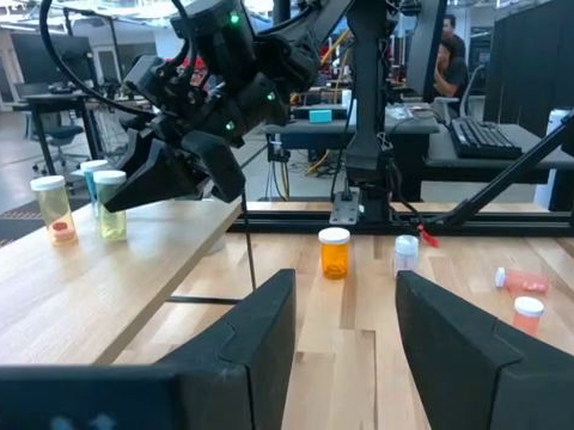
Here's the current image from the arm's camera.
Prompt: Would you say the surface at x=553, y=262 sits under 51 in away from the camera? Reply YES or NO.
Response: YES

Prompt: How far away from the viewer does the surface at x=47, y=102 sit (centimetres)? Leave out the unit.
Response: 364.5

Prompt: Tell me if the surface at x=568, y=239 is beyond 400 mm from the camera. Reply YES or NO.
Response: YES

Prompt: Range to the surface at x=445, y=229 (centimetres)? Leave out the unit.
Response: 66.6

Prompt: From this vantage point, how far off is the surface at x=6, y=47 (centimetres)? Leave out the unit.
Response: 485.9

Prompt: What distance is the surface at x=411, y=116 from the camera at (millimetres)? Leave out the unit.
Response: 1015

